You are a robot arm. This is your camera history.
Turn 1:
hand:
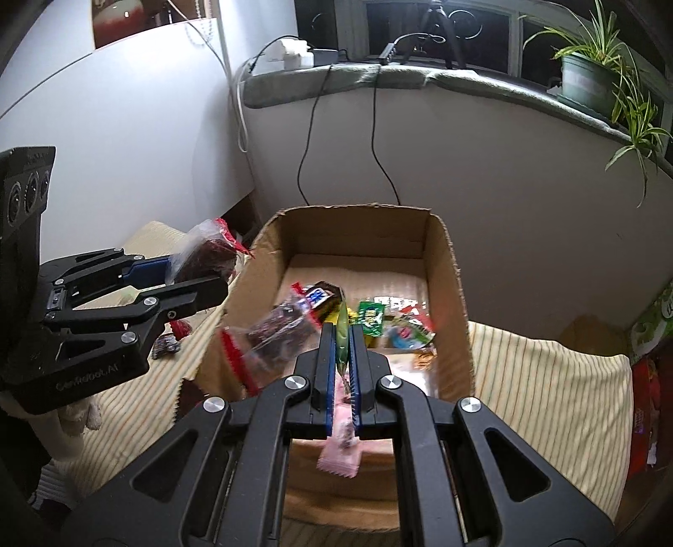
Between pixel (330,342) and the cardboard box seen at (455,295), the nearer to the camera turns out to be pixel (330,342).
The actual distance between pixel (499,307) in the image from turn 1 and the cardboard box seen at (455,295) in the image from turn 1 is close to 51 centimeters.
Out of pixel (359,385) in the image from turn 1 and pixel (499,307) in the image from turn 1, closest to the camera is pixel (359,385) in the image from turn 1.
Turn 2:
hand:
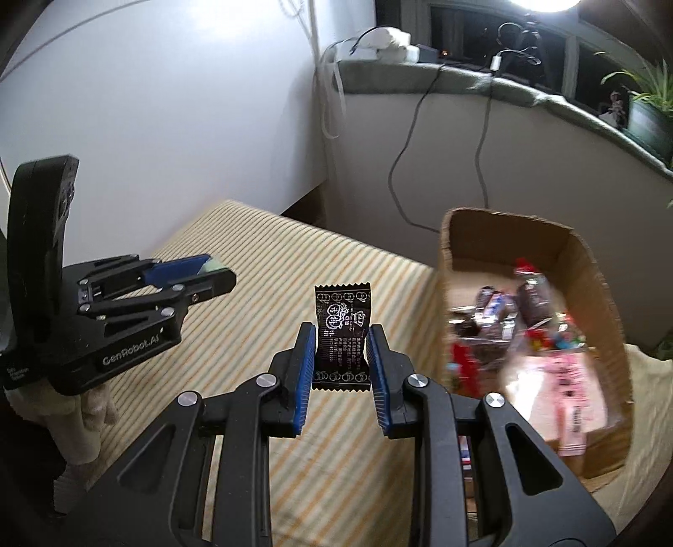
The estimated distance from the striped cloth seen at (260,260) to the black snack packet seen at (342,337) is 20 centimeters.
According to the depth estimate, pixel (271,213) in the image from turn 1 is 74 centimeters from the camera.
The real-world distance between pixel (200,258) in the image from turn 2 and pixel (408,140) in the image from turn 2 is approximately 46 centimeters.
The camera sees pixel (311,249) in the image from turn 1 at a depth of 30 centimeters.
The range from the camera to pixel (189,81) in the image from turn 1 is 39 centimeters.
